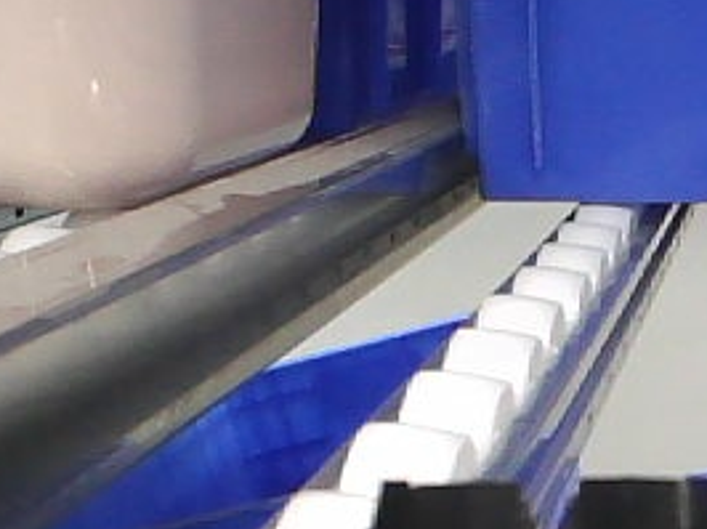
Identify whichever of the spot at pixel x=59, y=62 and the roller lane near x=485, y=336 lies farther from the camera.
The spot at pixel x=59, y=62 is the more distant one.

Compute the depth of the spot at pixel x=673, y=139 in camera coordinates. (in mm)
I'd estimate 484 mm.

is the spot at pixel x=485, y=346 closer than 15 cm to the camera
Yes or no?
no

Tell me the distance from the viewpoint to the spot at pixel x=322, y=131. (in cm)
It's roughly 60.6 cm from the lens.

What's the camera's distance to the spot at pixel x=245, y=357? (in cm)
It's roughly 37.6 cm from the lens.

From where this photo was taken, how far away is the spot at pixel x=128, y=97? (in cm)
I'd estimate 44.5 cm.

